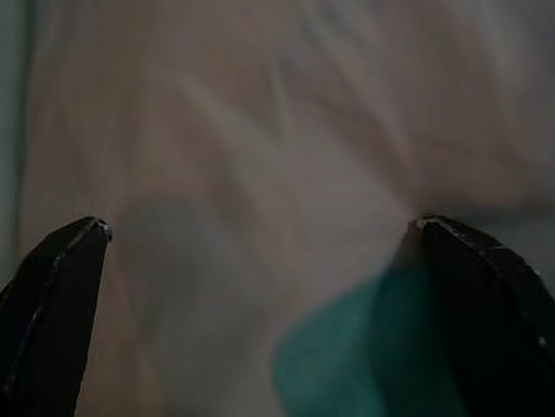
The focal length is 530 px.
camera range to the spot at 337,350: 10 centimetres.
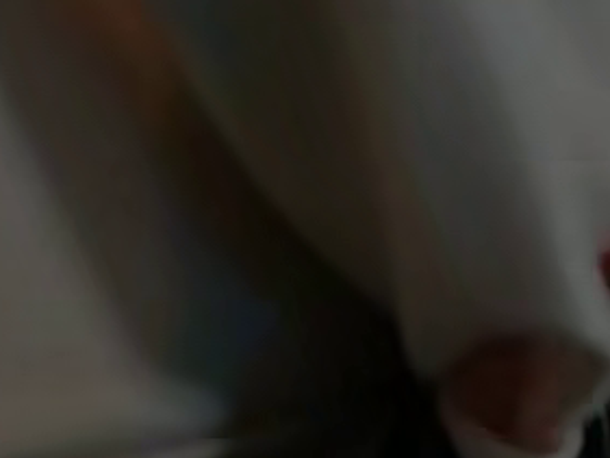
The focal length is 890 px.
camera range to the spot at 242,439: 8 centimetres.
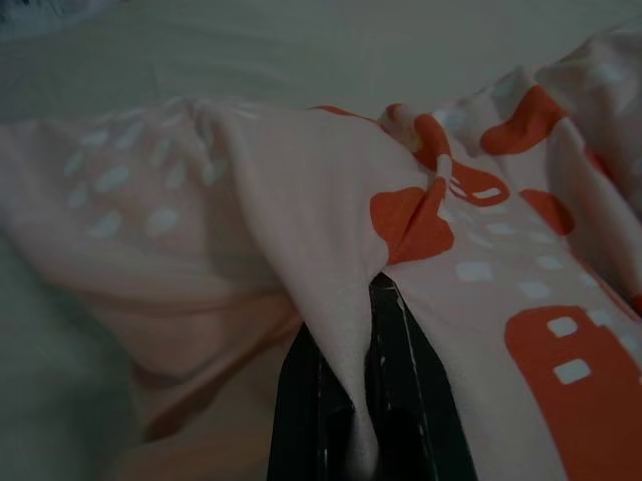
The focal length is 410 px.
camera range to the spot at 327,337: 8 centimetres.
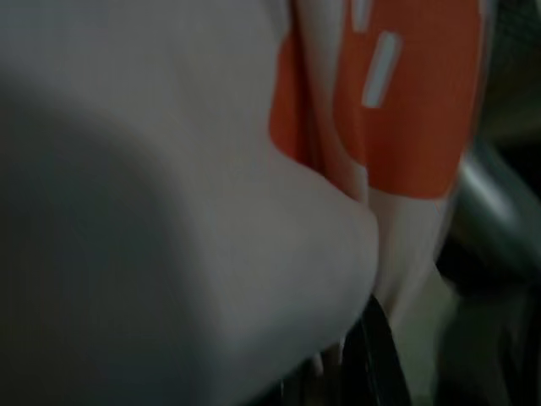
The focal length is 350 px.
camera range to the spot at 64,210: 9 centimetres.
